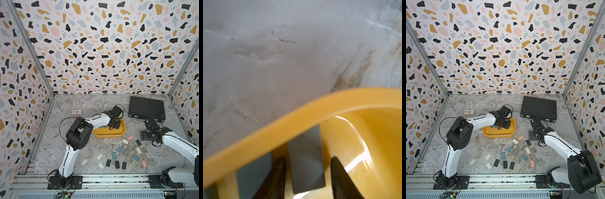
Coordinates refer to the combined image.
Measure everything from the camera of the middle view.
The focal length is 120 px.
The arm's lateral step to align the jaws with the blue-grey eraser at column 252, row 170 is 0.039 m left.
